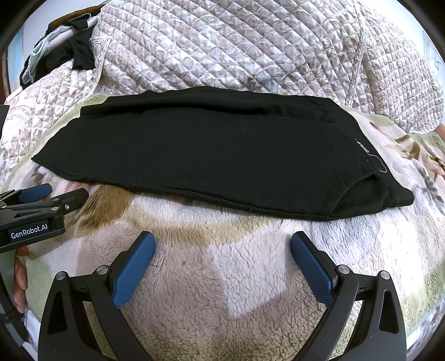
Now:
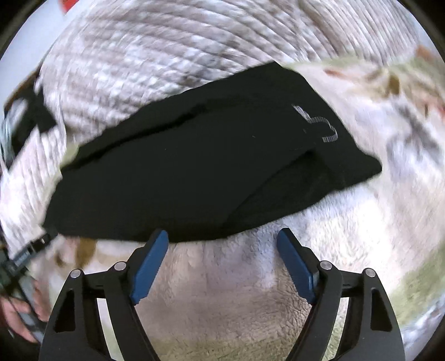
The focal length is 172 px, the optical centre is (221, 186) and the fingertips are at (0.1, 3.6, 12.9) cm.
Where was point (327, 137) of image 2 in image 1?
[381, 170]
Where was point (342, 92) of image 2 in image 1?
[383, 143]
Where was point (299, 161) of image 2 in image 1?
[366, 180]
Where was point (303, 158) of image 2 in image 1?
[371, 178]
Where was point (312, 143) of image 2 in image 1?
[373, 171]
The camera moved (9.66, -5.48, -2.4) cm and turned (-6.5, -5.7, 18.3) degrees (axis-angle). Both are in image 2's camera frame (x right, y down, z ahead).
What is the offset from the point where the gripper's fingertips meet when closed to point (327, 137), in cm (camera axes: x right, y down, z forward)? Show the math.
Same point in image 1: (381, 170)
Lens distortion: too large to triangulate
Estimated depth ≈ 14.9 cm
Right of the camera ≈ 11.1 cm
Down from the camera ≈ -5.1 cm
From the fingertips = (right, down, depth) − fingertips = (11.1, -5.1, 14.9) − (0.1, 3.6, 12.9) = (11.0, -8.7, 2.0) cm
Between the fingers? no
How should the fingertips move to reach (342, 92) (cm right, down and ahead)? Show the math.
Same point in image 1: (383, 143)
Lens distortion: too large to triangulate
Estimated depth ≈ 18.7 cm
Right of the camera ≈ 18.9 cm
Down from the camera ≈ -14.6 cm
From the fingertips = (right, down, depth) − fingertips = (18.9, -14.6, 18.7) − (0.1, 3.6, 12.9) = (18.8, -18.2, 5.8) cm
Between the fingers? no
